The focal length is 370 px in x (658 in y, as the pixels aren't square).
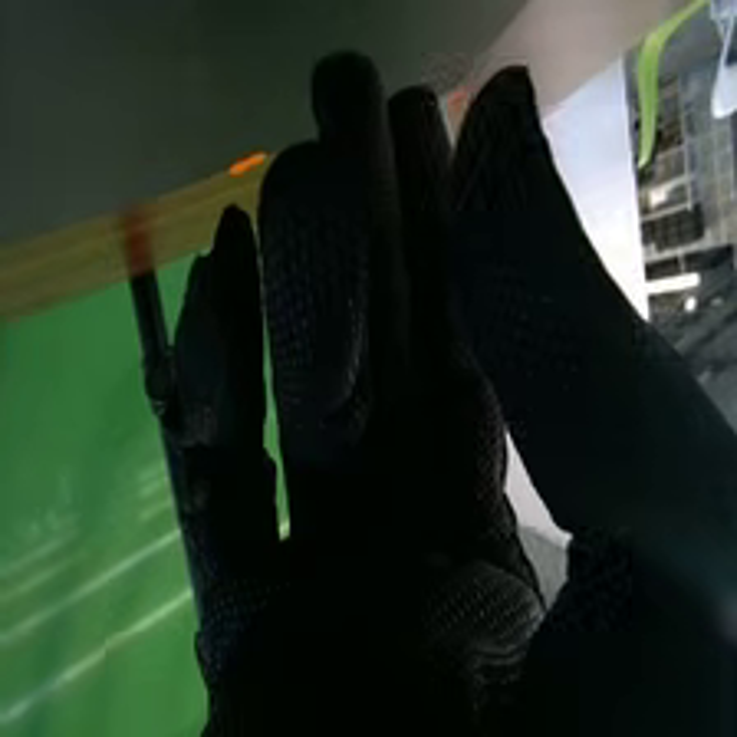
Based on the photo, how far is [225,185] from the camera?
0.773ft

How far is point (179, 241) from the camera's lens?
11.62 inches

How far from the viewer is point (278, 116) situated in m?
0.194
